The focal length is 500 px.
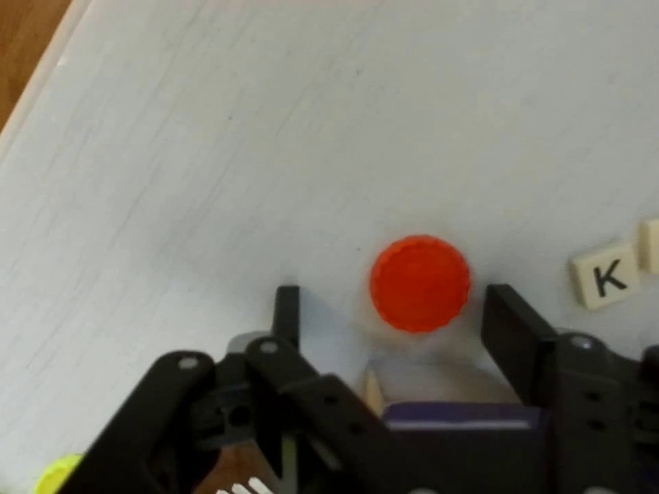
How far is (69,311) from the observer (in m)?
0.159

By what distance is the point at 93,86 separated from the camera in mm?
139

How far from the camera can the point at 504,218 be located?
163 mm

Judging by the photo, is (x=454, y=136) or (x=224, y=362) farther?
(x=454, y=136)

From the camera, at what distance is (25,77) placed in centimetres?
68.2

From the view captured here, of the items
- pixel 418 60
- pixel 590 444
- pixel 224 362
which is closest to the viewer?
pixel 590 444

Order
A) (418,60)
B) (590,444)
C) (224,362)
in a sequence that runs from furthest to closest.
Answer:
(418,60), (224,362), (590,444)

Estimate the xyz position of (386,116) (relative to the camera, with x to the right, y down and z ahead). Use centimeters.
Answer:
(1.7, -3.9, 15.0)

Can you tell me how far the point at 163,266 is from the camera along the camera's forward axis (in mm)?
157

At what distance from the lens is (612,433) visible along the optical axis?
0.087 meters

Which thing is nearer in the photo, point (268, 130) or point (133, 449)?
point (133, 449)

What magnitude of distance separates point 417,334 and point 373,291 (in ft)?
0.080

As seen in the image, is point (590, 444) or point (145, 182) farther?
point (145, 182)

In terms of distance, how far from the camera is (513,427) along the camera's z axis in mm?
99

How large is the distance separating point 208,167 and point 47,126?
47 mm

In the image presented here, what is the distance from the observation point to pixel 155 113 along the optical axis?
0.469ft

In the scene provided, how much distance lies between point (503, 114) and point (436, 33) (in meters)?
0.031

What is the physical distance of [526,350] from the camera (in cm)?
14.2

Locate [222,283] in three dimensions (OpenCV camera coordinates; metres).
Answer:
(-0.035, 0.012, 0.161)

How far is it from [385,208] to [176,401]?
0.287 ft

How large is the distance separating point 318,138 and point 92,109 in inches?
2.56

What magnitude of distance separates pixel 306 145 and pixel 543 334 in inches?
3.29

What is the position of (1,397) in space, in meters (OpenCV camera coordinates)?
(-0.112, 0.051, 0.166)
